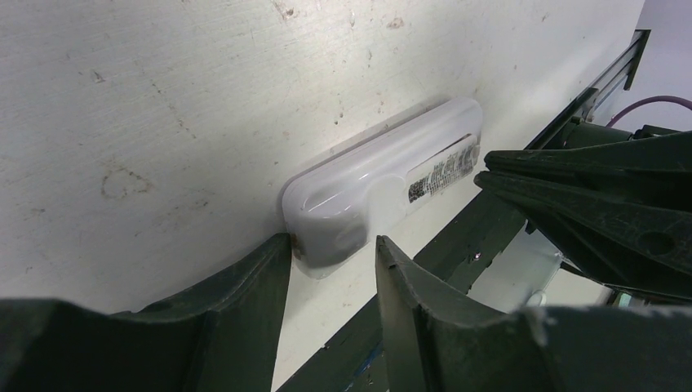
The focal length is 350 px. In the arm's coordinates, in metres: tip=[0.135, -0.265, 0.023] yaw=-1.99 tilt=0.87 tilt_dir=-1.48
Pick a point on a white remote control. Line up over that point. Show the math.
White remote control: at (383, 192)
Spot straight below the gripper: (331, 240)
Error right in the picture ≈ 0.026 m
Error up in the picture ≈ 0.015 m
Picture right, in the arm's axes = (cos(yaw), sin(yaw)) = (cos(-1.99), sin(-1.99)) = (-0.407, -0.913)
Picture up, in the arm's axes = (-sin(yaw), cos(yaw)) = (0.913, -0.407)
Move = error right × picture right + error up × picture up = 0.026 × (-0.407, -0.913) + 0.015 × (0.913, -0.407) = (0.003, -0.030) m
Goal = tip + move = (0.135, -0.265) + (0.003, -0.030) = (0.138, -0.295) m
Length of the move = √(0.003² + (-0.030)²) = 0.030 m
Lined up before moving (within 0.02 m)? 0.030 ≥ 0.02, so no
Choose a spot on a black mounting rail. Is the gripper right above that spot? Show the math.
Black mounting rail: at (457, 245)
Spot straight below the gripper: (331, 240)
Error right in the picture ≈ 0.160 m
Error up in the picture ≈ -0.093 m
Picture right, in the arm's axes = (cos(yaw), sin(yaw)) = (cos(-1.99), sin(-1.99)) = (-0.407, -0.913)
Picture up, in the arm's axes = (-sin(yaw), cos(yaw)) = (0.913, -0.407)
Move = error right × picture right + error up × picture up = 0.160 × (-0.407, -0.913) + (-0.093) × (0.913, -0.407) = (-0.150, -0.108) m
Goal = tip + move = (0.135, -0.265) + (-0.150, -0.108) = (-0.015, -0.373) m
Length of the move = √((-0.150)² + (-0.108)²) = 0.185 m
Lined up (within 0.02 m)? 0.185 ≥ 0.02, so no
